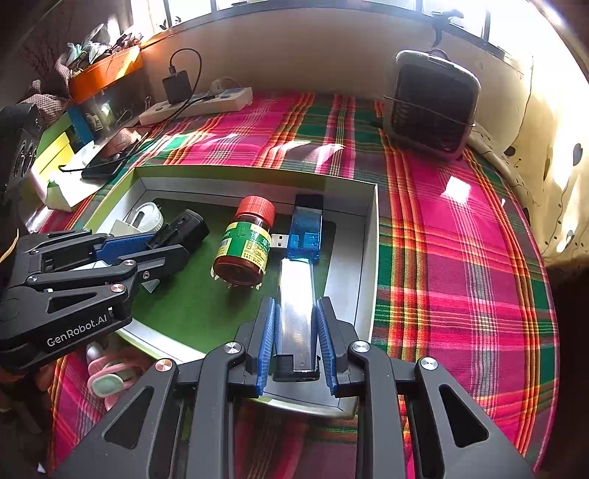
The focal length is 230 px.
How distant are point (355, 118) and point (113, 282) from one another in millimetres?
362

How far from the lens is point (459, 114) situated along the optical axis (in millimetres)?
176

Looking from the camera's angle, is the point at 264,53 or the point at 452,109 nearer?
the point at 452,109

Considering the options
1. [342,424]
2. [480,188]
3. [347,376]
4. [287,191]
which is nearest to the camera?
[347,376]

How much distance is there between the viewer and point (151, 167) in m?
0.19

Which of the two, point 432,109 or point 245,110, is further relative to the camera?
point 245,110

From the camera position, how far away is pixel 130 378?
93mm

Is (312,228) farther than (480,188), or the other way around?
(480,188)

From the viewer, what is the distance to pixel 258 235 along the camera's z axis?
13.9 centimetres

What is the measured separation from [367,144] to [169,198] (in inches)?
9.46

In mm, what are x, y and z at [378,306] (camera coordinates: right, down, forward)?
(56, 39, 139)

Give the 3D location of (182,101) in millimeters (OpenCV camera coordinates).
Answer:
(-227, -299, 355)

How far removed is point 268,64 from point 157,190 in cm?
36.1

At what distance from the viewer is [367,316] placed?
0.11 meters

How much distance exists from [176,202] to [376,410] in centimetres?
22.4

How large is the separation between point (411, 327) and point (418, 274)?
0.04m

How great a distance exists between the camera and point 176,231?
0.15m

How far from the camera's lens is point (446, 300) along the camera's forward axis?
5.35 inches

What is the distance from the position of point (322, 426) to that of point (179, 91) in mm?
540

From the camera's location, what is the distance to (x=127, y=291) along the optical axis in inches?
3.25

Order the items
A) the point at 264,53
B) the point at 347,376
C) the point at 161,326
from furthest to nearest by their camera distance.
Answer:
the point at 264,53 → the point at 161,326 → the point at 347,376

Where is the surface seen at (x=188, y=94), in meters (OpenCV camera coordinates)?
(-0.218, -0.319, 0.357)

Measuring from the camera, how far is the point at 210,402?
0.171ft
